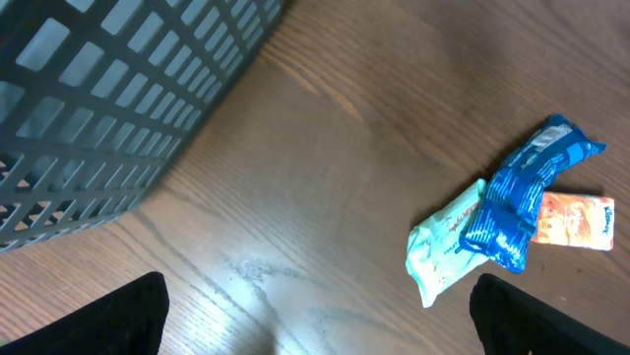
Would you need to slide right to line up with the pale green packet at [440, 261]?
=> yes
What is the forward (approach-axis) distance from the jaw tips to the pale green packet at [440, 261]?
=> around 18.4 cm
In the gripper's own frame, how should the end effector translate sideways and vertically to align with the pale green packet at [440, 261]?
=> 12.6 cm to the right; 14.7 cm down
